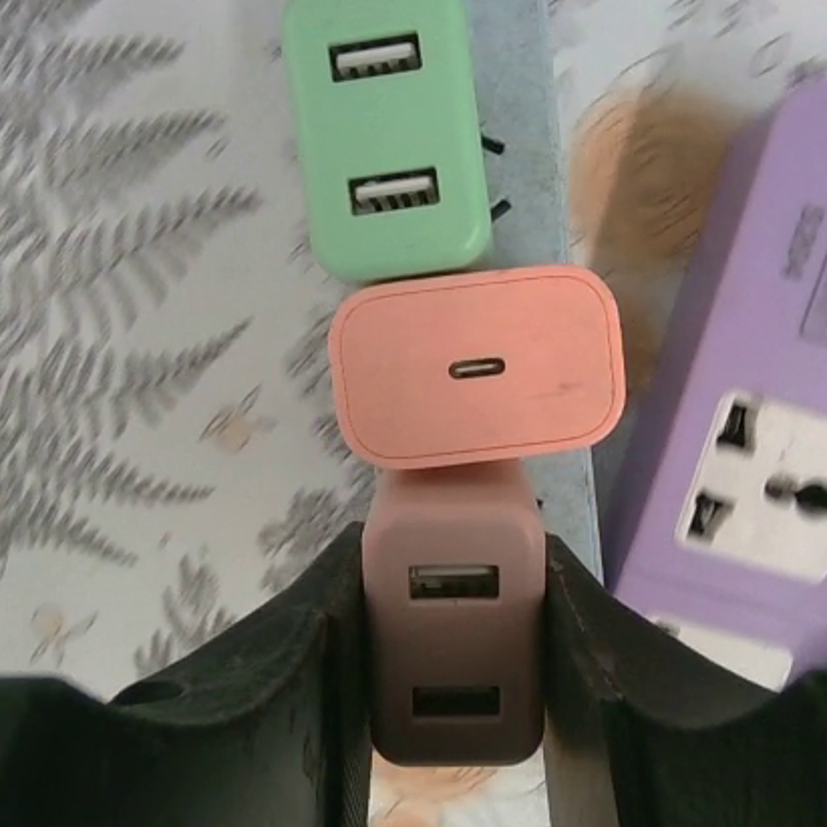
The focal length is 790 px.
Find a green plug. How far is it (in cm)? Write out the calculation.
Location: (391, 125)
Endpoints: (297, 140), (478, 113)
Apparent size = sqrt((478 - 297)**2 + (140 - 113)**2) = 183 px
Real size ~ 2.5 cm
Distance = focal length * real size / apparent size = 790 * 2.5 / 183 = 10.8 cm
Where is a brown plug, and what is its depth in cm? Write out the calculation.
Location: (453, 656)
Endpoints: (453, 467), (453, 765)
Apparent size = 765 - 467 = 298 px
Real size ~ 4.4 cm
Distance = focal length * real size / apparent size = 790 * 4.4 / 298 = 11.7 cm
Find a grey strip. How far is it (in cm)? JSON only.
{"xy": [528, 65], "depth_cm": 14.8}
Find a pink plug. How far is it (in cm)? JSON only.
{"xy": [477, 365], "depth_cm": 11.5}
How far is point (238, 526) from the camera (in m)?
0.201
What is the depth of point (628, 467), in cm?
17.7
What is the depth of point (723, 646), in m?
0.169
